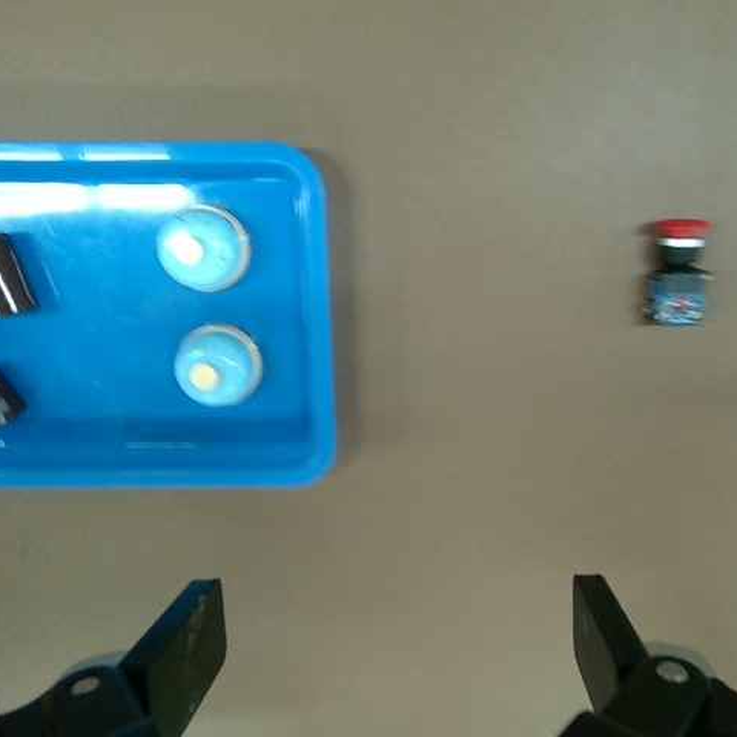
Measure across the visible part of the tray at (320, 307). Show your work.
Actual size ≈ 26.5 cm
Edge pixels: (139, 143), (139, 485)
Size in the image = 485 − 143 = 342 px
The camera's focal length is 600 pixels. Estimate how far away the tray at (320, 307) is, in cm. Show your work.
Depth = focal length × actual size / size in the image = 600 × 26.5 / 342 = 46.5 cm
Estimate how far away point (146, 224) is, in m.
0.455
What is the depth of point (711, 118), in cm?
43.9
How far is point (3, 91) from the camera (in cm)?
43.2
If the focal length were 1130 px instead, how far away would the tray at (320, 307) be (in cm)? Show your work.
Depth = focal length × actual size / size in the image = 1130 × 26.5 / 342 = 87.6 cm
